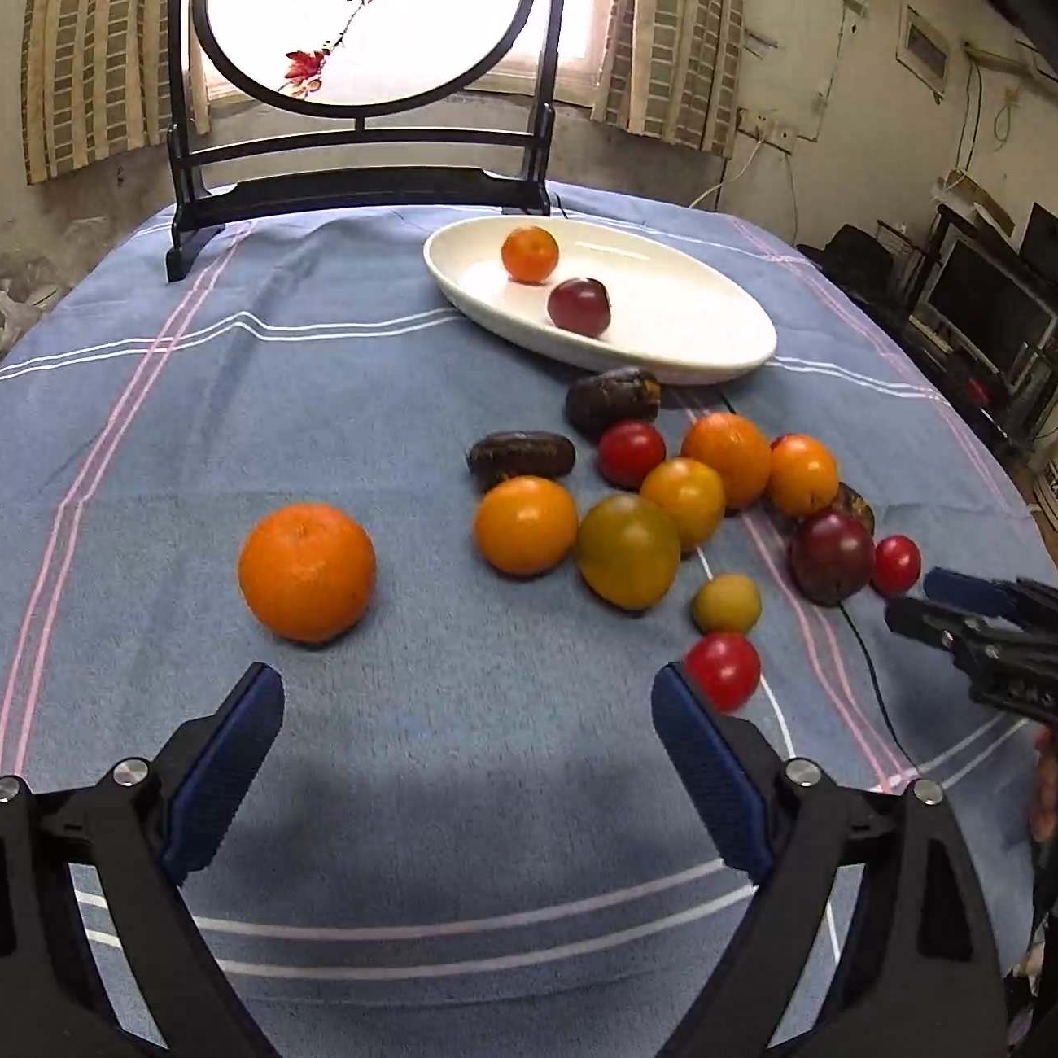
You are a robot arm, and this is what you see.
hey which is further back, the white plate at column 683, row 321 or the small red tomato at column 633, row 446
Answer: the white plate
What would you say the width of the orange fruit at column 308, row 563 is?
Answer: ~1.7 inches
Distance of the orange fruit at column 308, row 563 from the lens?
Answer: ~5.6 inches
